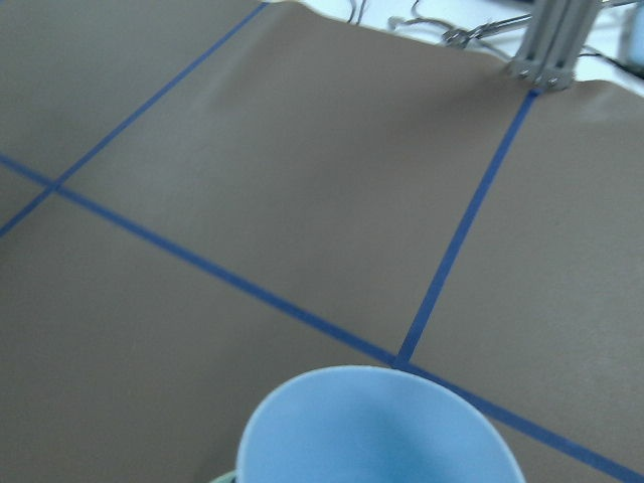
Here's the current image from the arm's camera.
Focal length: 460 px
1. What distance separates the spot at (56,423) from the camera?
approx. 32.9 cm
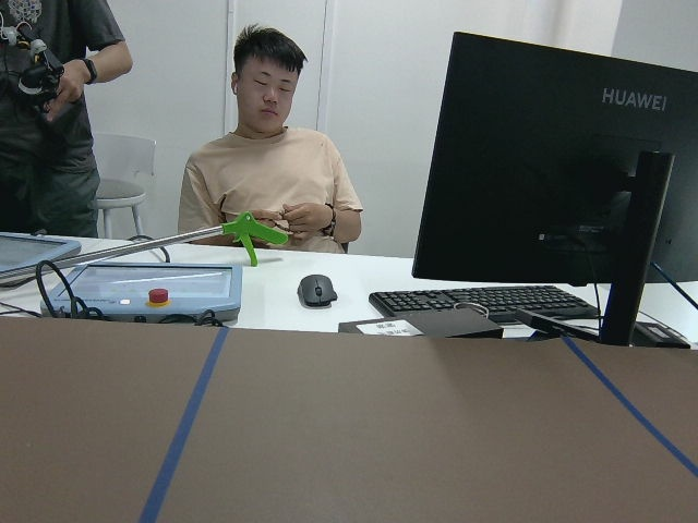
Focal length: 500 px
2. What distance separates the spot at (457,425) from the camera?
approx. 43.0 cm
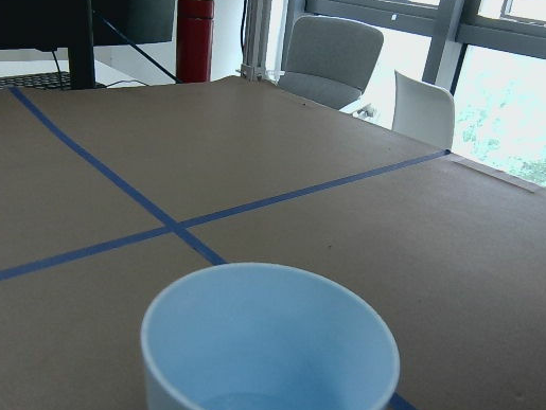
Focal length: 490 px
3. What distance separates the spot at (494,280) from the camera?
approx. 36.0 cm
